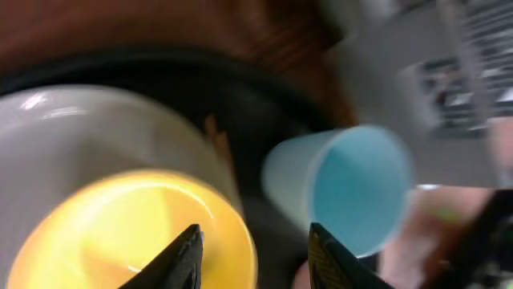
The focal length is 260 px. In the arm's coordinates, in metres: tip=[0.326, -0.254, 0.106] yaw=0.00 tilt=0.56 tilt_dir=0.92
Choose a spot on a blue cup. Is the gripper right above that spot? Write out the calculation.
Blue cup: at (337, 179)
Spot straight below the gripper: (212, 196)
Error right in the picture ≈ 0.089 m
Error up in the picture ≈ 0.008 m
Picture right, in the arm's axes = (cos(yaw), sin(yaw)) = (cos(0.00), sin(0.00)) = (1.000, 0.000)
Picture up, in the arm's axes = (-sin(yaw), cos(yaw)) = (0.000, 1.000)
Move = error right × picture right + error up × picture up = 0.089 × (1.000, 0.000) + 0.008 × (0.000, 1.000) = (0.089, 0.008) m
Goal = tip + move = (0.326, -0.254) + (0.089, 0.008) = (0.415, -0.246) m
Length of the move = √(0.089² + 0.008²) = 0.089 m
Lined up (within 0.02 m)? 0.089 ≥ 0.02, so no
